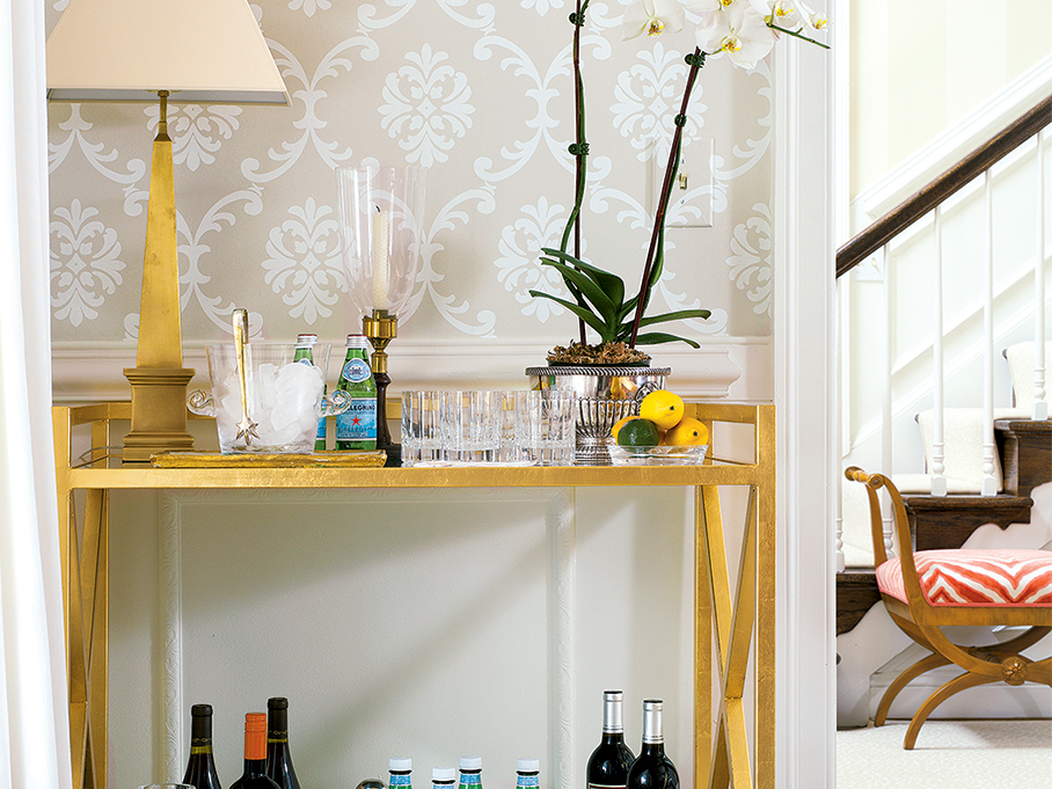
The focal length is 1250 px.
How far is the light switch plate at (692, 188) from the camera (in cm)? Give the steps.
Edges: (692, 139), (690, 228)
Actual span ≈ 14.2 cm
Apparent span = √((692 - 690)² + (228 - 139)²) = 89 px
Depth = focal length × actual span / apparent span = 1250 × 14.2 / 89 = 199.4 cm
